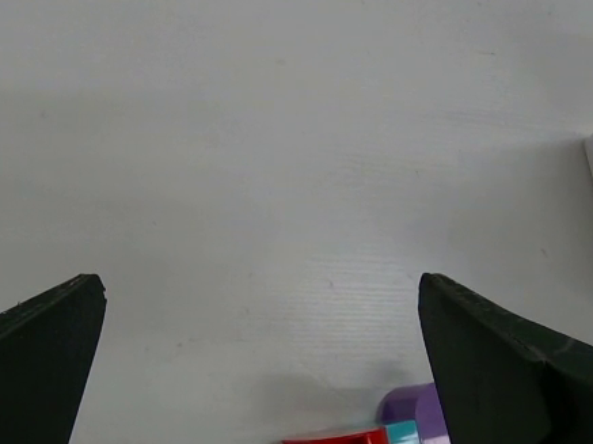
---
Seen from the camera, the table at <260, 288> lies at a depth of 0.301 m.
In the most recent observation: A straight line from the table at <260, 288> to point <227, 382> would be 0.054 m long.
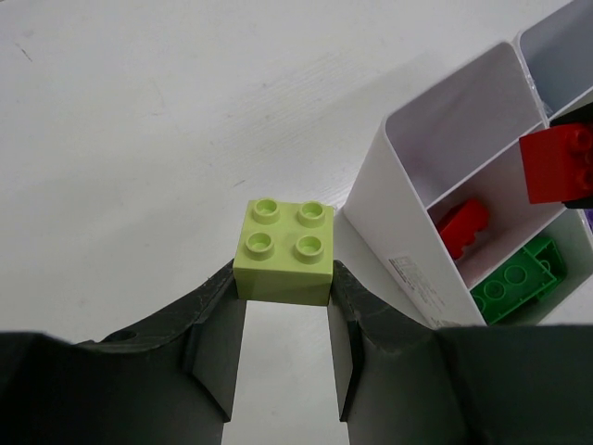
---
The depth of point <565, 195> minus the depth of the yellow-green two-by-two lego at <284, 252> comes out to 0.031 m.
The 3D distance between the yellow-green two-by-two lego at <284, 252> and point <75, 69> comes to 0.320 m.
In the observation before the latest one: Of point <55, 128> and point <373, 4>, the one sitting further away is point <373, 4>.
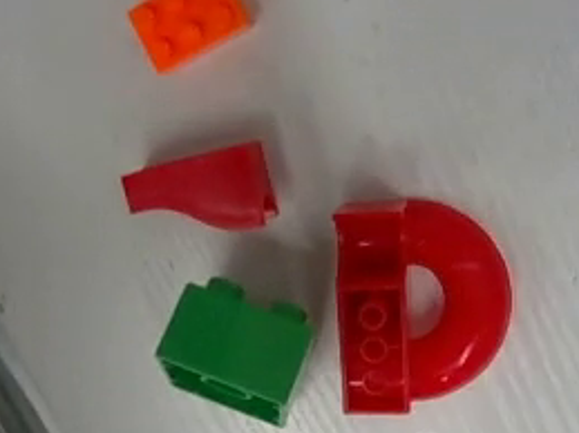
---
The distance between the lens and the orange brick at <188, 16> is 0.209 m.
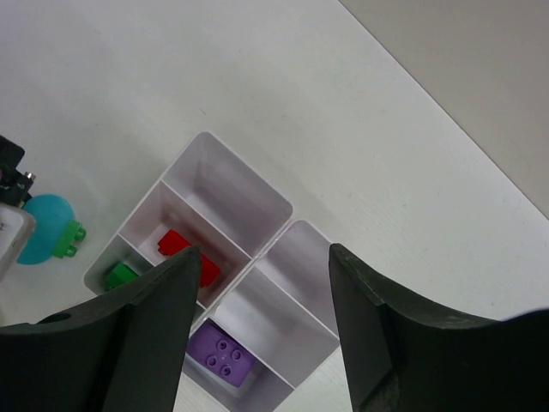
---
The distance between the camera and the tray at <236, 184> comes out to 0.297 m.
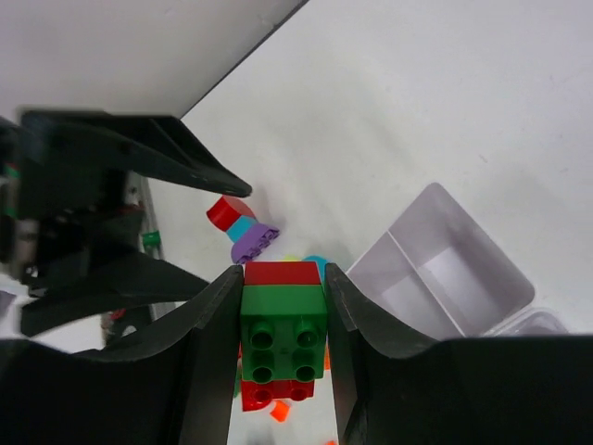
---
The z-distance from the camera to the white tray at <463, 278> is 0.333 m.
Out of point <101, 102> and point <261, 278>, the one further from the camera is point <101, 102>.
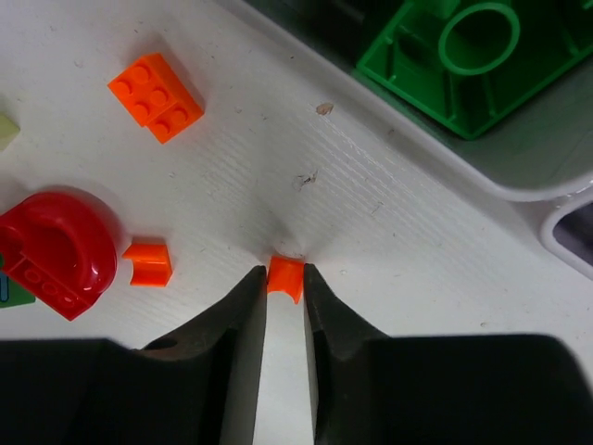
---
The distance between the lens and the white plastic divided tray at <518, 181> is 0.062 m.
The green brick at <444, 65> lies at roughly 0.069 m from the camera.
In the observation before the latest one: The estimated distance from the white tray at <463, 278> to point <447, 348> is 0.330 m.
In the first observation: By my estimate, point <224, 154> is 0.325 m from the camera.
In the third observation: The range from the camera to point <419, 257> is 0.211 m.
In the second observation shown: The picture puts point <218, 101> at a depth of 0.325 m.
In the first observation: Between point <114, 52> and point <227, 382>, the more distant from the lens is point <114, 52>.
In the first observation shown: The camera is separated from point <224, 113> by 0.335 m.
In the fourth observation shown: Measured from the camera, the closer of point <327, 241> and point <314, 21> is point <327, 241>.
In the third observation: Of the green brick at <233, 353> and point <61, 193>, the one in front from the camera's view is the green brick at <233, 353>.
